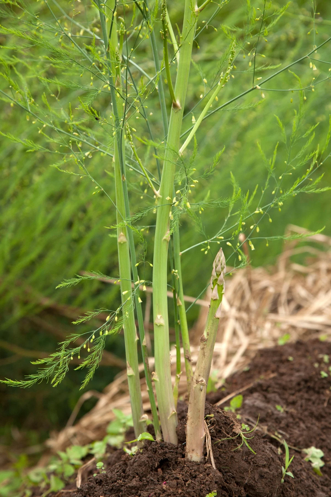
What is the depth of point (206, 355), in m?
1.251
